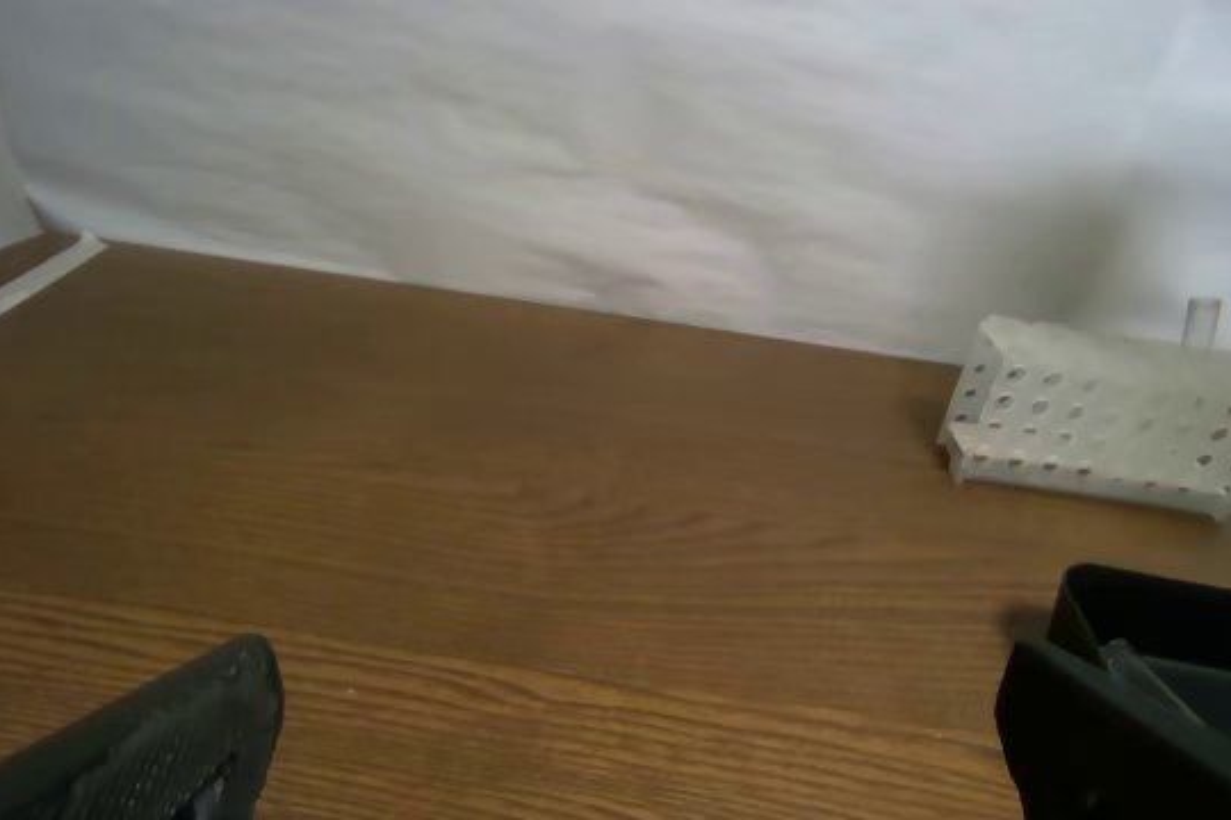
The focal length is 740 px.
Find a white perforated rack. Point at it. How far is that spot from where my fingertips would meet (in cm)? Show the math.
Where the fingertips would meet: pixel (635, 685), depth ≈ 9.6 cm
White perforated rack: pixel (1134, 420), depth ≈ 44.8 cm
Forward = object depth - fingertip depth = 44.8 - 9.6 = 35.2 cm
Right of the fingertips ≈ 30.6 cm
Down from the fingertips ≈ -3.1 cm
Distance = √(forward² + right² + down²) = √(35.2² + 30.6² + (-3.1)²) = 46.7 cm
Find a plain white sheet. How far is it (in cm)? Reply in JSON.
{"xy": [840, 171], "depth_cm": 56.8}
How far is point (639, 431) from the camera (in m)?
0.481
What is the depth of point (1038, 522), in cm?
44.4
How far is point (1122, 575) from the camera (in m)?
0.343
